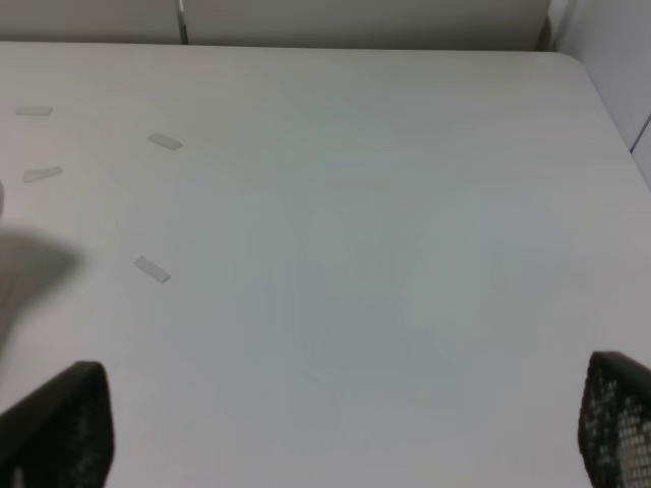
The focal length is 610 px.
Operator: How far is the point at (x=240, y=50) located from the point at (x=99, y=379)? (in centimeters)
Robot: 59.0 cm
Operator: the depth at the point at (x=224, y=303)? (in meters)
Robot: 0.430 m
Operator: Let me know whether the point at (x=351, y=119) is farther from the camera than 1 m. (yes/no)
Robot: no
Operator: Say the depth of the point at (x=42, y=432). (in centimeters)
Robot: 9.3 cm
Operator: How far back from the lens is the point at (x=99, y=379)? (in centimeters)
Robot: 11.3 cm
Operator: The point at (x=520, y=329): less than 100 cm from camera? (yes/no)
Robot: yes
